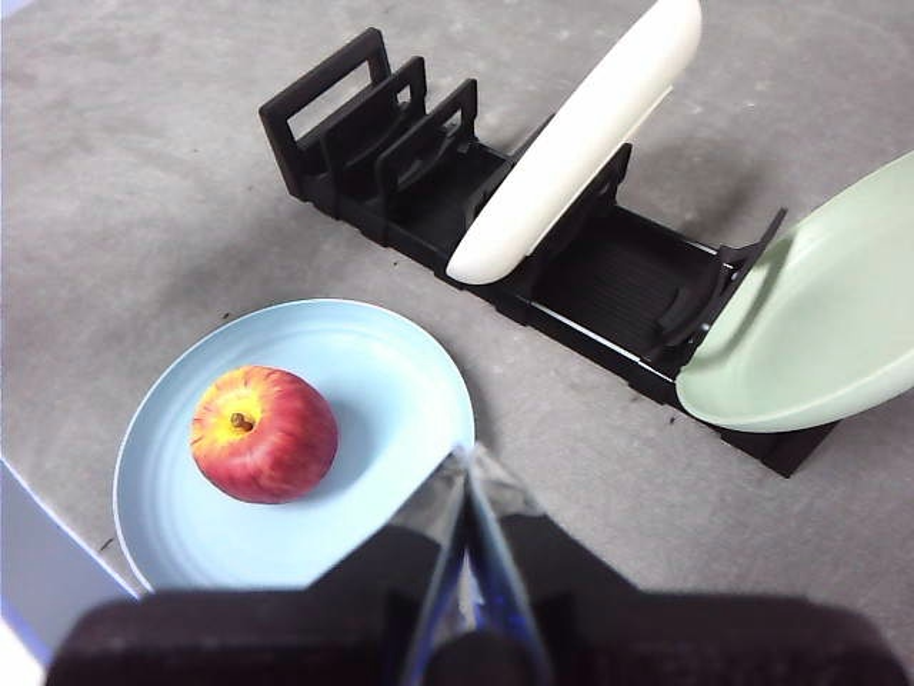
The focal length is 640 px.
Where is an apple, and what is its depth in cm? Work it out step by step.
Pixel: (264, 433)
Edge pixels: (207, 389), (319, 482)
Apparent size = sqrt((319 - 207)^2 + (482 - 389)^2) = 146 px
Real size ≈ 7.5 cm
Depth = focal length * real size / apparent size = 640 * 7.5 / 146 = 32.9 cm
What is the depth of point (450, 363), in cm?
38.7
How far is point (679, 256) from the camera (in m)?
0.440
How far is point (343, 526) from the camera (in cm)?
35.2
